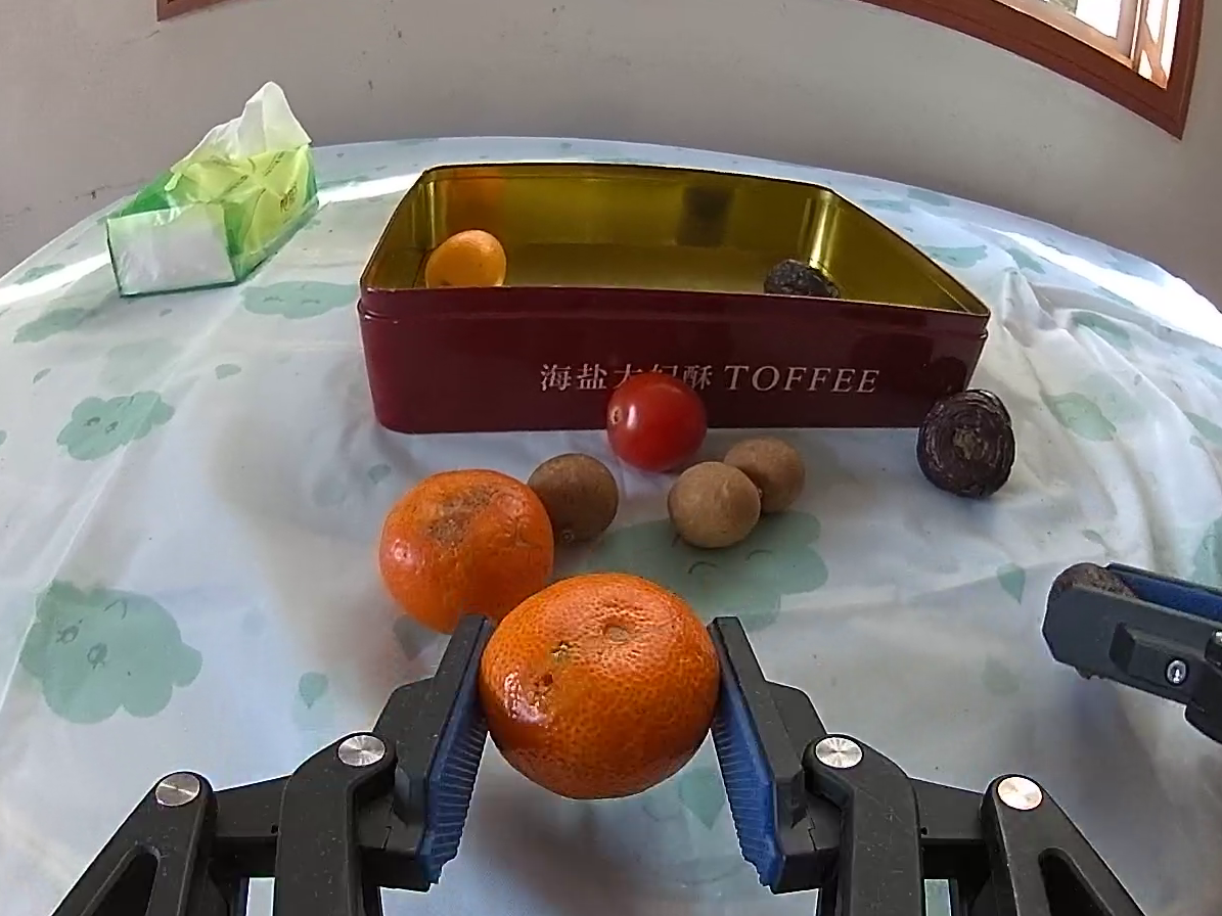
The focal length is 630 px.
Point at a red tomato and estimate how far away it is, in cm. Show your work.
Pixel: (653, 414)
Opposite edges: (606, 422), (706, 422)
Span in the image = 706 − 606 = 100 px
Actual span ≈ 3.0 cm
Depth = focal length × actual span ÷ span in the image = 630 × 3.0 ÷ 100 = 18.9 cm
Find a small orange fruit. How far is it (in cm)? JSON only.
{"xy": [602, 668], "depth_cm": 9.2}
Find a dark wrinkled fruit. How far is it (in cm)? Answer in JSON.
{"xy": [965, 437], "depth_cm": 19.1}
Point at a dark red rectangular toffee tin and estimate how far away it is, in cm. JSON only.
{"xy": [631, 266], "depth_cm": 32.7}
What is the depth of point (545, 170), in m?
0.319
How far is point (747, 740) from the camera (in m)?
0.085
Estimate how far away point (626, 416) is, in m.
0.188
